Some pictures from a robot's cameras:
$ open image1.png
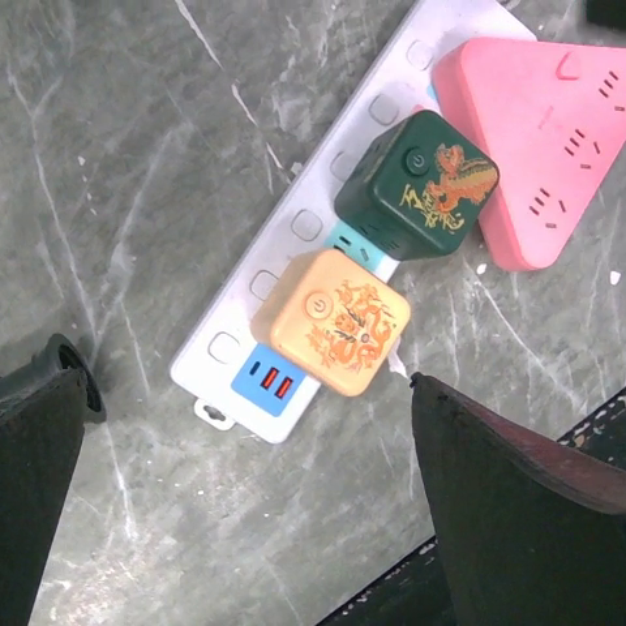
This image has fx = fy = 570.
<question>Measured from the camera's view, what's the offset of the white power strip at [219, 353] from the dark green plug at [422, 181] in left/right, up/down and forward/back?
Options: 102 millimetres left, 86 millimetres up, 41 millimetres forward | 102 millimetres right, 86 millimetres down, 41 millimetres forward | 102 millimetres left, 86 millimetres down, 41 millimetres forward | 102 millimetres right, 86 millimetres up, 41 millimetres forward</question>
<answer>102 millimetres left, 86 millimetres down, 41 millimetres forward</answer>
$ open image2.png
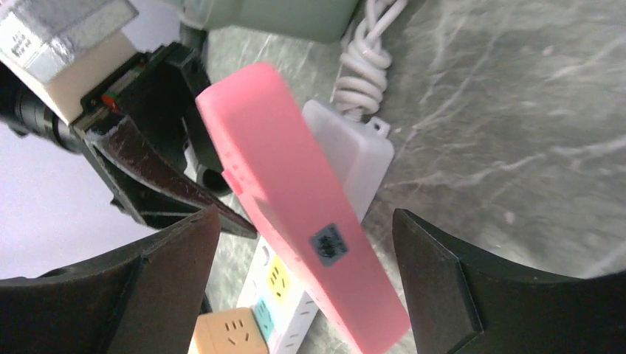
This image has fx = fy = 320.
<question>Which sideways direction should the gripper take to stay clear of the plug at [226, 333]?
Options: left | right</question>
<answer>right</answer>
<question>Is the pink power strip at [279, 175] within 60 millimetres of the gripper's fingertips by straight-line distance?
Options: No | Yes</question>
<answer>Yes</answer>
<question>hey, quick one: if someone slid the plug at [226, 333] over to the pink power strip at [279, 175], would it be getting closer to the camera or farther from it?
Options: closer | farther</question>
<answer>closer</answer>
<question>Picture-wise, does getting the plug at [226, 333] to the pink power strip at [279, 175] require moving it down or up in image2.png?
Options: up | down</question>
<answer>up</answer>
